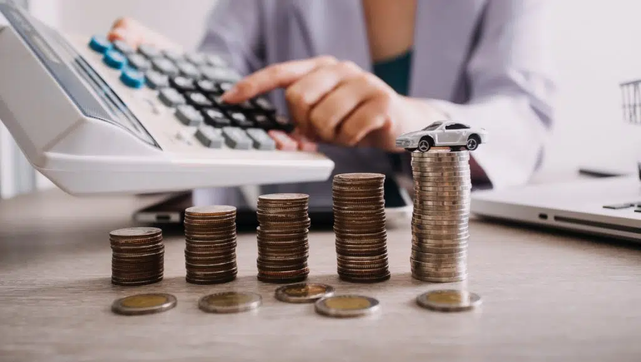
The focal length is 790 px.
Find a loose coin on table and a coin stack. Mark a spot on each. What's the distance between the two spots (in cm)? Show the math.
Loose coin on table: at (449, 300), depth ≈ 30.8 cm
Coin stack: at (441, 215), depth ≈ 33.9 cm
Difference in the image plane ≈ 3.2 cm
Depth difference = 33.9 − 30.8 = 3.1 cm
Distance = √(difference in the image plane² + depth difference²) = √(3.2² + 3.1²) = 4.5 cm
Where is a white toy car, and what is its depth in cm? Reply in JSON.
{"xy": [443, 136], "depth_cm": 33.9}
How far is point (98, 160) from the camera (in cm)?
35.3
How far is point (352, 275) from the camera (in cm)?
34.3
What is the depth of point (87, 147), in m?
0.350
